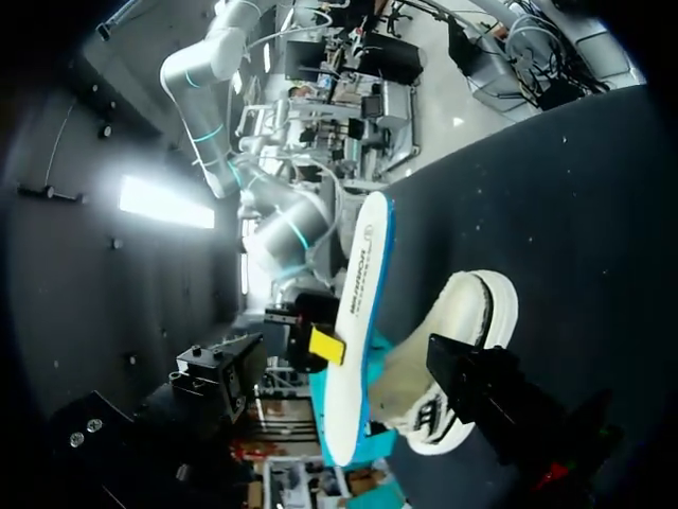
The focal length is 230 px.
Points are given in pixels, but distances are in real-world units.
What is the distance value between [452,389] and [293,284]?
309 mm

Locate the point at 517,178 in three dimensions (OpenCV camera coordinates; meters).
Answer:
(0.169, -0.081, 0.161)

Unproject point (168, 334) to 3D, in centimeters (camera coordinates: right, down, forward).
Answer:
(-298.6, 124.6, 275.9)

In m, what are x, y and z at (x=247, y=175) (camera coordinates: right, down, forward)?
(-0.269, -0.233, 0.540)

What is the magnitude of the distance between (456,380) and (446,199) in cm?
26.9

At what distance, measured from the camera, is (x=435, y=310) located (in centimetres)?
21.3

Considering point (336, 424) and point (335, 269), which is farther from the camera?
point (335, 269)

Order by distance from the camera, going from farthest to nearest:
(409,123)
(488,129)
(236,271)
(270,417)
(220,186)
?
1. (236,271)
2. (270,417)
3. (409,123)
4. (488,129)
5. (220,186)

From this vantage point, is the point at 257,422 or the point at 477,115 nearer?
the point at 477,115

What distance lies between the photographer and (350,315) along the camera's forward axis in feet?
0.580

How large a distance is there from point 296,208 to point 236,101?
503.1 centimetres

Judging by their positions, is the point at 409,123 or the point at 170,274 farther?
the point at 170,274

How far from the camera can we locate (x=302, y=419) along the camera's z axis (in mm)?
3259

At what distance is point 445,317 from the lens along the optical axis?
198 mm

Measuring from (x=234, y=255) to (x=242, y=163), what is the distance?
15.578 ft

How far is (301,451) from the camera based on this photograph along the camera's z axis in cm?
250.7

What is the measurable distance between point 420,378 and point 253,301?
5583mm

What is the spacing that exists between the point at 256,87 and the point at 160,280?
15.095 feet

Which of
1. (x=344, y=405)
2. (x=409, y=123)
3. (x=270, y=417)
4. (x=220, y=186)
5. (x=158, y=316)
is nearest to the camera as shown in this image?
(x=344, y=405)

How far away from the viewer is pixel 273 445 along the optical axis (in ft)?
8.301

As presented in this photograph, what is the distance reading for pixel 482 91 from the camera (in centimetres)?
57.4

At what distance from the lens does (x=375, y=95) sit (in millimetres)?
1551

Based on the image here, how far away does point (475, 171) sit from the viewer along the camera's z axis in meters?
0.221
